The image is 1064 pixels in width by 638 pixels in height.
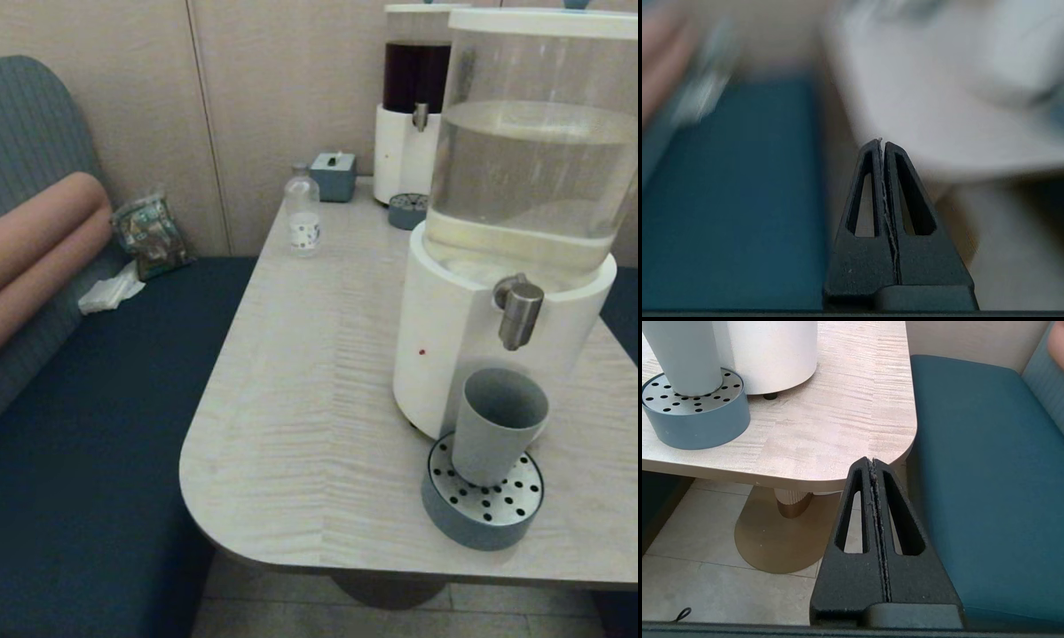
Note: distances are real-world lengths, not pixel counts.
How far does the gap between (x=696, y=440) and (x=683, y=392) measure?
61mm

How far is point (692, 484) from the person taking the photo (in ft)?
3.939

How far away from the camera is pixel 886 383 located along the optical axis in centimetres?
50.2

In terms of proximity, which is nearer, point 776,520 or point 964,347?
point 776,520

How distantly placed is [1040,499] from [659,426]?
2.743ft

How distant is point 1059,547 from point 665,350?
2.648 ft

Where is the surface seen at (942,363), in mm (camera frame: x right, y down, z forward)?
(403, -526, 1290)

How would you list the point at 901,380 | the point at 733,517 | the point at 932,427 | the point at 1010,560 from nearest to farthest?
1. the point at 901,380
2. the point at 1010,560
3. the point at 932,427
4. the point at 733,517

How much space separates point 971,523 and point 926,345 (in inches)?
40.81

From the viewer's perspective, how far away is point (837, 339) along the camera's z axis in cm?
62.2

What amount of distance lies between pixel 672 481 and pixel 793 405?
0.872m

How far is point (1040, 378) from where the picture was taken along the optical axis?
1187mm

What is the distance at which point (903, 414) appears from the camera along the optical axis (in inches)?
17.29

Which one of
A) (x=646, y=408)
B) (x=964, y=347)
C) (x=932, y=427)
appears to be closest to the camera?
(x=646, y=408)

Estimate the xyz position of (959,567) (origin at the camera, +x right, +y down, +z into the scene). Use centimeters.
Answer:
(22.2, 18.4, 59.9)

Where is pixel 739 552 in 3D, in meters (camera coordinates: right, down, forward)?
(-0.413, 0.263, 1.009)

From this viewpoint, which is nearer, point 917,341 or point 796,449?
point 796,449

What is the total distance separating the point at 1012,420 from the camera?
0.995 meters

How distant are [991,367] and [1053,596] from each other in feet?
3.510

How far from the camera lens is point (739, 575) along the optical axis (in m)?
0.950

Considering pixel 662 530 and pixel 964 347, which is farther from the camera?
pixel 964 347

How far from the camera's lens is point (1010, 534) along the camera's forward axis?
2.165 ft

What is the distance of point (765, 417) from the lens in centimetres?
39.9
